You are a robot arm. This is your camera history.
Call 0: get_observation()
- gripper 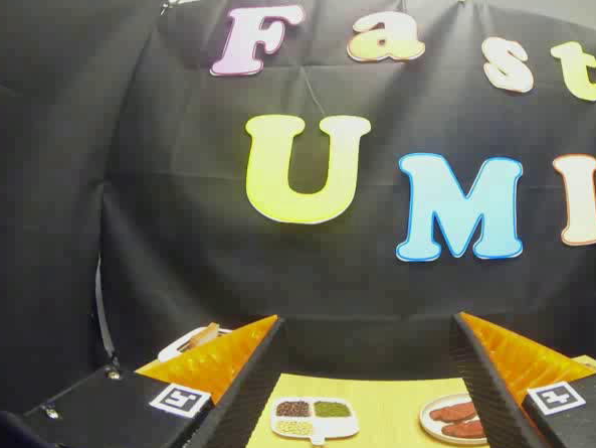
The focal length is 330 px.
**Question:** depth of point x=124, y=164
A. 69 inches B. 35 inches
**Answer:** B

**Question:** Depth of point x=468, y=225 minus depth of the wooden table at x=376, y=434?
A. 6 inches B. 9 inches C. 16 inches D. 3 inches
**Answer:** B

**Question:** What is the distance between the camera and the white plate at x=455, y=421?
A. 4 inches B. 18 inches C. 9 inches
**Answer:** B

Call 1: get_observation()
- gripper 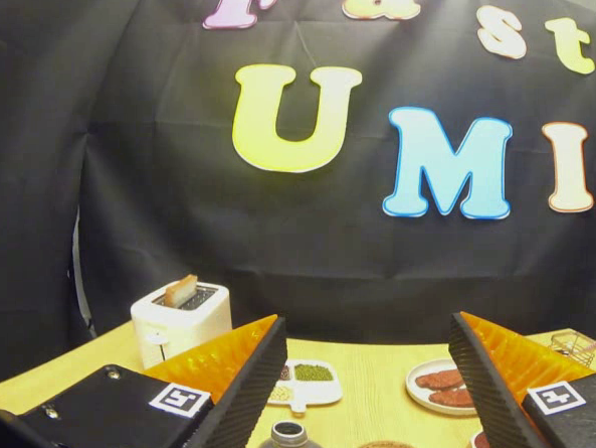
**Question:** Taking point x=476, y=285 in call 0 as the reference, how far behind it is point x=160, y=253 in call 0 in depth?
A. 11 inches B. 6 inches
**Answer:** B

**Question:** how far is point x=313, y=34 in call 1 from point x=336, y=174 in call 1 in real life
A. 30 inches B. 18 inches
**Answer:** B

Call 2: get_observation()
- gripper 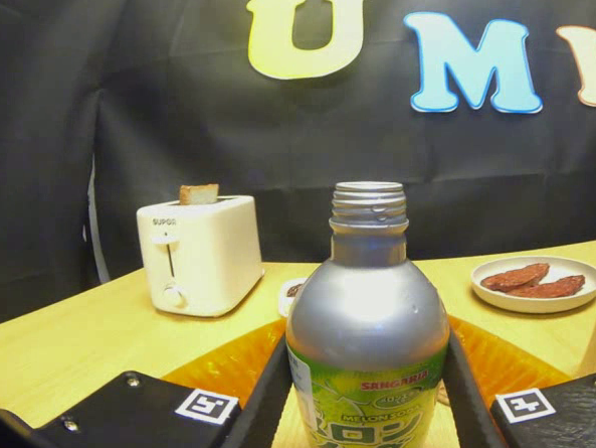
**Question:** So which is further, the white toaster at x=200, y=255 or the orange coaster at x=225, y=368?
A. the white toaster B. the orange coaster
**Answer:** A

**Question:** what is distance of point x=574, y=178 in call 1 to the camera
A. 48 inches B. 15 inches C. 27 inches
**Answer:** C

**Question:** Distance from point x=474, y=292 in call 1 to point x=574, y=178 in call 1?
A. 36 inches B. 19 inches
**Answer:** B

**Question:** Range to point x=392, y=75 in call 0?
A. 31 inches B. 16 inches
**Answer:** A

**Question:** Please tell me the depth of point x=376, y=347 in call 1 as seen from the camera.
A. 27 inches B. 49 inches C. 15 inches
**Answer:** A

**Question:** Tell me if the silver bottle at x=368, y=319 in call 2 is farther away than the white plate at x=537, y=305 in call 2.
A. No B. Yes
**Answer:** A

